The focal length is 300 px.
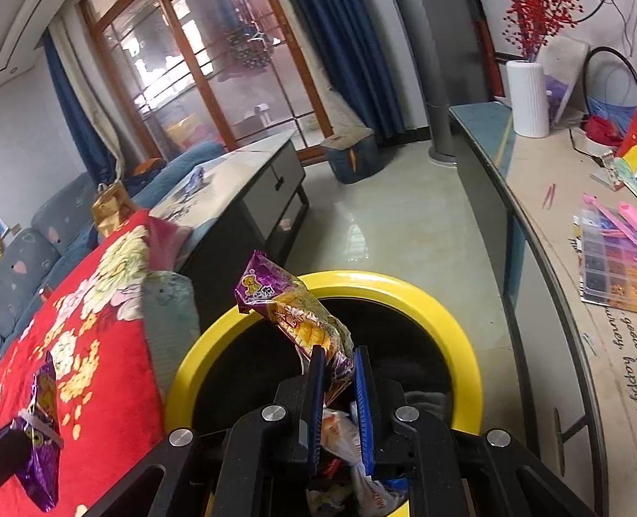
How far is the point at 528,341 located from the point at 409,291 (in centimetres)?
36.5

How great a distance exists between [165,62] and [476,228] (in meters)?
2.563

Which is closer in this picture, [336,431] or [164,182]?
[336,431]

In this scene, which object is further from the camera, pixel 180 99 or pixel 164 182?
pixel 180 99

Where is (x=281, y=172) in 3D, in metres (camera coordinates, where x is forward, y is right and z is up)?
(1.303, -0.166, 0.387)

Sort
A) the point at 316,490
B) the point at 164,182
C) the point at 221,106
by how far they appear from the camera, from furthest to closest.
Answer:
the point at 221,106 → the point at 164,182 → the point at 316,490

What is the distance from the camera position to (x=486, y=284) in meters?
0.811

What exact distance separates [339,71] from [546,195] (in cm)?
149.5

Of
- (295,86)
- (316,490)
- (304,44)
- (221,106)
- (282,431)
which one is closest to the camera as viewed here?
(282,431)

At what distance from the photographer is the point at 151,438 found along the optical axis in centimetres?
16.3

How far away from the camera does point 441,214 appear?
115.0 cm

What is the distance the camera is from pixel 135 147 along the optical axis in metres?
2.240

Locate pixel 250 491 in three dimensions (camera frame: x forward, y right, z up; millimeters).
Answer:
(48, -16, -48)

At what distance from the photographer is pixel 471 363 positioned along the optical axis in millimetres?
180

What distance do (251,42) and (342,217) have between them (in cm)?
158.5

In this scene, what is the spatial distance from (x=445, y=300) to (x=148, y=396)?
82.3 cm

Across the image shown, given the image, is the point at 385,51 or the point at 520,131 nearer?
the point at 520,131

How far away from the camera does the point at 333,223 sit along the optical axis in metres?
1.391

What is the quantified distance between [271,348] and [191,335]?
0.408 feet

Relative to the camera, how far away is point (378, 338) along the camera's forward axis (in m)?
0.301

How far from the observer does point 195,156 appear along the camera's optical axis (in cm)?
188.9

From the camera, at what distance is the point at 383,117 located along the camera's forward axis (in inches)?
64.69

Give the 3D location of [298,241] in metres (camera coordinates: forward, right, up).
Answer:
(1.384, -0.095, 0.080)
